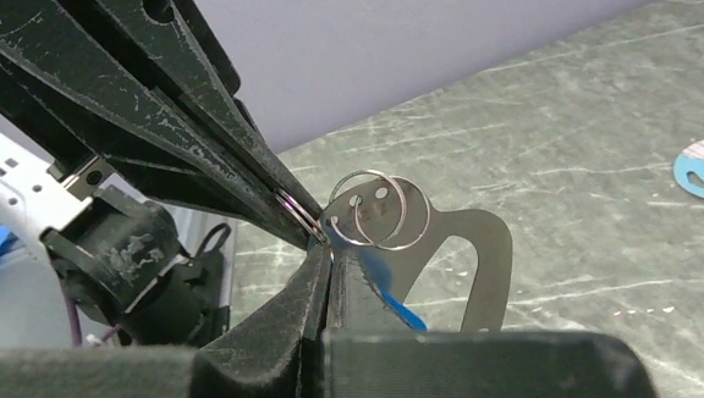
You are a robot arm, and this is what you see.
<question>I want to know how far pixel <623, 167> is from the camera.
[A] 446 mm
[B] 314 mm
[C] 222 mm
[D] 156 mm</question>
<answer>A</answer>
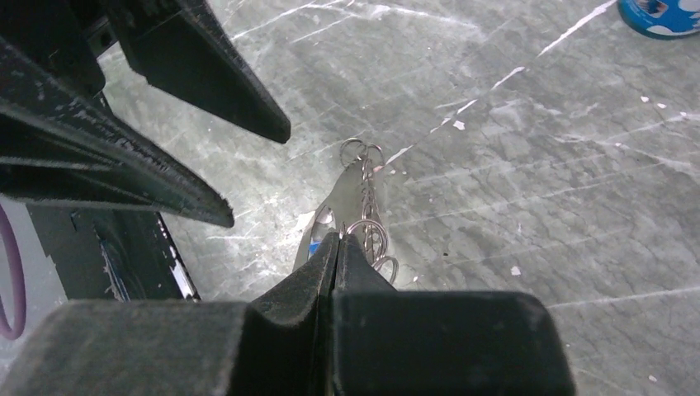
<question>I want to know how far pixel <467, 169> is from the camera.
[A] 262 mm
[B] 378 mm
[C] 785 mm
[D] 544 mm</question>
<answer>A</answer>
